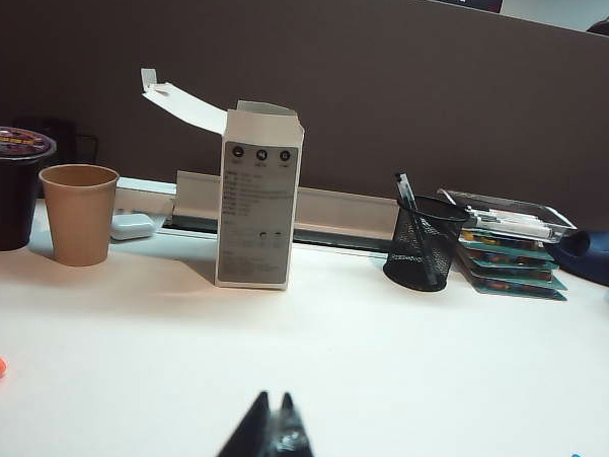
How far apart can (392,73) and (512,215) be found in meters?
0.276

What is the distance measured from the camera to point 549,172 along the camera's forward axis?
75.5cm

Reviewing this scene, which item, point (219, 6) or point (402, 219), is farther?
point (219, 6)

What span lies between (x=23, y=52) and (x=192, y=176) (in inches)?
10.92

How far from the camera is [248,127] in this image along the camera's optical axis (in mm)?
439

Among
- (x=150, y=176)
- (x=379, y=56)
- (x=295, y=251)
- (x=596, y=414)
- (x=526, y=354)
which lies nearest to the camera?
(x=596, y=414)

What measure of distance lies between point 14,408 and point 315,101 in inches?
20.75

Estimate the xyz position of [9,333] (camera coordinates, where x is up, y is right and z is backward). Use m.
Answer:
(-0.086, -0.240, -0.385)

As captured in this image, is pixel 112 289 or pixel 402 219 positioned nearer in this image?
pixel 112 289

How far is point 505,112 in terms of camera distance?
708mm

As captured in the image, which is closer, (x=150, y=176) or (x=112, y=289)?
(x=112, y=289)

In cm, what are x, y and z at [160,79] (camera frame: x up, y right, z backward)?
(21.3, -20.6, -66.7)

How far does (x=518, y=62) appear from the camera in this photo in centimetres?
67.8

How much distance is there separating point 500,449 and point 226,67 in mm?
571

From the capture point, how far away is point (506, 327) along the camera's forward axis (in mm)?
513

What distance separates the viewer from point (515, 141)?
0.728 m

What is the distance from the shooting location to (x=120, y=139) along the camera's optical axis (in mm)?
697

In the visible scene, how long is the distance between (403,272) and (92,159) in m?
0.487

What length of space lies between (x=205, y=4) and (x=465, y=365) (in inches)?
21.93

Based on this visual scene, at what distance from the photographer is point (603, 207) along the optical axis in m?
0.792

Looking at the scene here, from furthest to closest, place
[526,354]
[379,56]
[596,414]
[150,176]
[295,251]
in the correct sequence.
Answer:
1. [150,176]
2. [379,56]
3. [295,251]
4. [526,354]
5. [596,414]

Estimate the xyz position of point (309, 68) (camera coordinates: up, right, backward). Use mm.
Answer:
(232, 7, -667)

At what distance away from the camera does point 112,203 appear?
50.3 centimetres
